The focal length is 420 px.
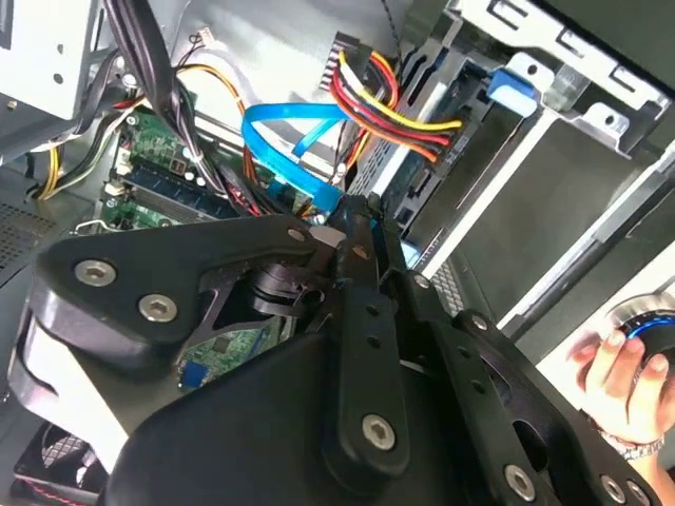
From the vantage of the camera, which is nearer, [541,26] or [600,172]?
[541,26]

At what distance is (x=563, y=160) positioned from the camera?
224mm

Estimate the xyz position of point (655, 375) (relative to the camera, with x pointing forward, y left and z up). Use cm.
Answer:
(35.0, -27.1, -10.6)

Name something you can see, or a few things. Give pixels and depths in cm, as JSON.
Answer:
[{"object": "knob", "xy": [659, 335], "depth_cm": 36.7}]

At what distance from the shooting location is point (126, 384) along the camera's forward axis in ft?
0.215

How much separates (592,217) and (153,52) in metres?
0.203

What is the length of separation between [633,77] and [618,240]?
0.059m

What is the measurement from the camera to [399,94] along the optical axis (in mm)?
211

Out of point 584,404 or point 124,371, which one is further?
point 584,404

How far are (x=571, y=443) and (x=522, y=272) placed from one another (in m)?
0.152

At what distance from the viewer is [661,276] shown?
1.245 ft

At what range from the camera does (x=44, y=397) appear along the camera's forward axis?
0.235ft

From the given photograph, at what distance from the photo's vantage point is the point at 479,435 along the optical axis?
0.231ft

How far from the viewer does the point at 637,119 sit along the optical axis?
14.4cm

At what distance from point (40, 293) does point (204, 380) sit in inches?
15.27

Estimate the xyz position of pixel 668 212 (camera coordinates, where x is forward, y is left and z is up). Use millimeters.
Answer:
(150, -120, 14)

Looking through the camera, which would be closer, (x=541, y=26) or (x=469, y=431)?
(x=469, y=431)

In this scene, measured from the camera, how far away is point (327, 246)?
120 millimetres
